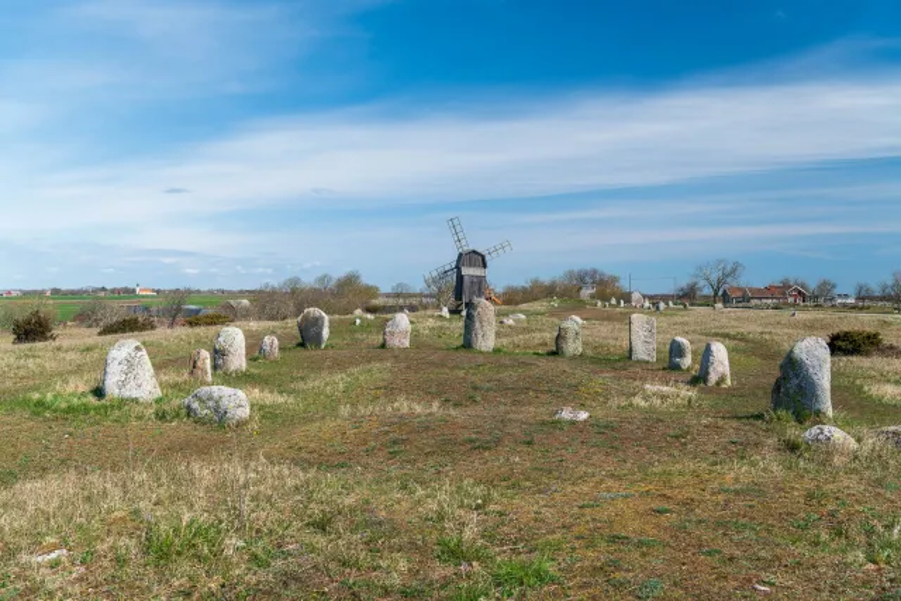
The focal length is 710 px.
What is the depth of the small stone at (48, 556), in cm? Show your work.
Opposite edges: (33, 561), (68, 551)
Real size: about 36.8 cm
Apparent size = sqrt((68 - 33)^2 + (561 - 551)^2) = 36 px
Depth = focal length * real size / apparent size = 710 * 36.8 / 36 = 725.8 cm
